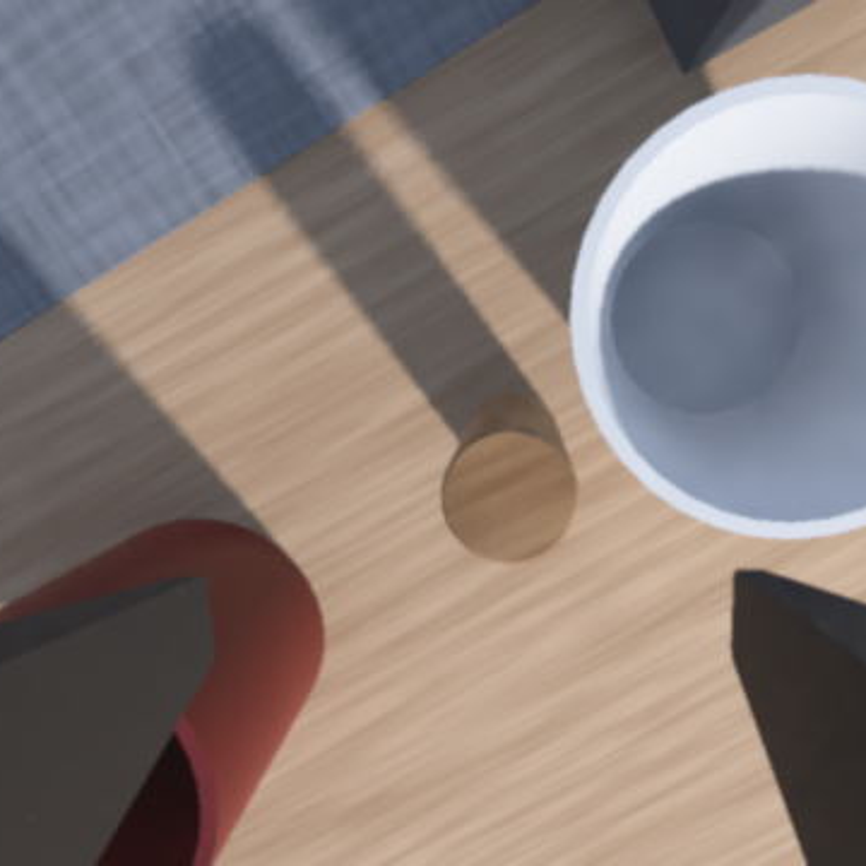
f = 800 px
Prompt: Compute the distance from the fingertips to the cup at (797, 306).
Response: 13.7 cm

Prompt: How should the TCP move, along its own three axes, to reach the point at (431, 114)?
Response: left 1.7 cm; up 8.9 cm; forward 11.0 cm

Prompt: How far apart are the fingertips and the cylinder?
Response: 3.3 cm

Prompt: How far would my fingertips travel in a straight line to get to the point at (362, 268)?
Response: 12.4 cm

Prompt: To line the hand up with the point at (542, 169), how far left or right, and how far up or down?
Response: right 1.1 cm; up 7.6 cm

Prompt: Would the hand remain short of the point at (542, 169) following a 4.5 cm forward move along its axis?
Response: yes

